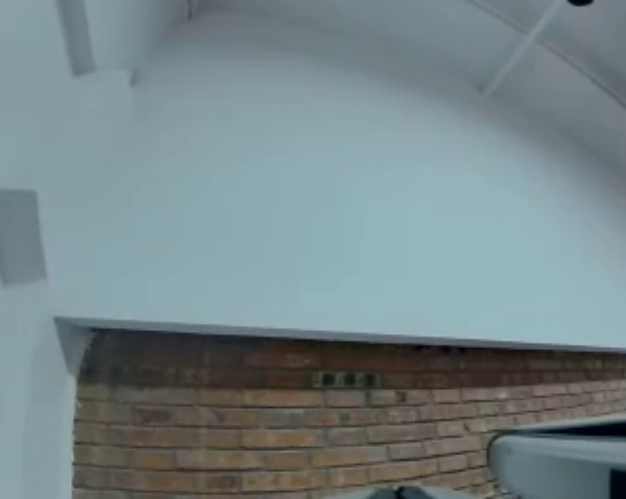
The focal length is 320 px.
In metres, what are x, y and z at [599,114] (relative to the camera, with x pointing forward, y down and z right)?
(1.846, -1.207, 2.060)

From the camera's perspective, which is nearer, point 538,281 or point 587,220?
point 538,281

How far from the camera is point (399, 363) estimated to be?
3.204ft

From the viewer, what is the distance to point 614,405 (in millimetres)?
1021

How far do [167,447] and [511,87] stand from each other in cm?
263.4

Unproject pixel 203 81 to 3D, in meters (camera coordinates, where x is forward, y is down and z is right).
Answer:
(1.304, -0.683, -0.454)

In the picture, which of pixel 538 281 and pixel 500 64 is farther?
pixel 500 64

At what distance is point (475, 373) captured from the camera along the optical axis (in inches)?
39.29

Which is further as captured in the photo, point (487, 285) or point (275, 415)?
point (487, 285)

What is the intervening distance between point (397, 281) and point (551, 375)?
875 millimetres

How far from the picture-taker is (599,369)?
1120 mm

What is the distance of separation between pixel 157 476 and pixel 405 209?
3.766 feet

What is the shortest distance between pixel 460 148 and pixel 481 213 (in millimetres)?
400

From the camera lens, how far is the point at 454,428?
87.2 cm

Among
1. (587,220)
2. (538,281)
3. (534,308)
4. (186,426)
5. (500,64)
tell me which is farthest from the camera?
(500,64)

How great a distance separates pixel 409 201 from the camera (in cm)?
117.8

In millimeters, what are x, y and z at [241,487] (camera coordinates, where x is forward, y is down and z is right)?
(710, 610, -227)

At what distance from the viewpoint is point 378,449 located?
81.0 centimetres

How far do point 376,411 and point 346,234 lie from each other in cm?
56.9

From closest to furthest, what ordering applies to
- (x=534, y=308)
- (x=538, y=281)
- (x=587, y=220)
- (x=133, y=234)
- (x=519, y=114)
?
(x=133, y=234) < (x=534, y=308) < (x=538, y=281) < (x=587, y=220) < (x=519, y=114)

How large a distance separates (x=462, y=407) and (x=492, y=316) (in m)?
0.35

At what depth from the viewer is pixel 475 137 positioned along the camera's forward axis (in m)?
1.55

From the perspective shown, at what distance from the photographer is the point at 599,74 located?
5.445 ft
